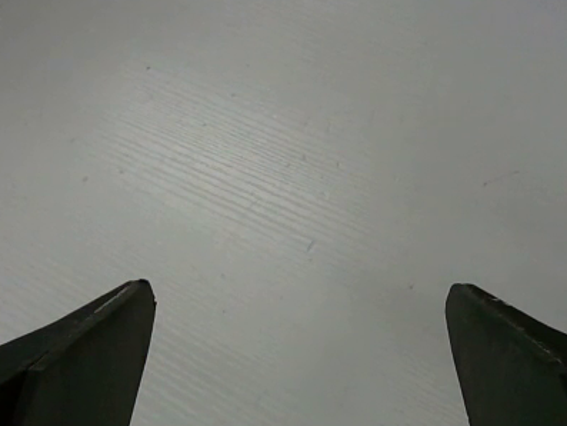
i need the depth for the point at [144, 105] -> 321 mm.
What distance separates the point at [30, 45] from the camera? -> 338 mm.
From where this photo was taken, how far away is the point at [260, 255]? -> 289 mm.
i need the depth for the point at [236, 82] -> 322 mm.
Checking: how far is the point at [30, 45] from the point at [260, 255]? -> 192 mm.
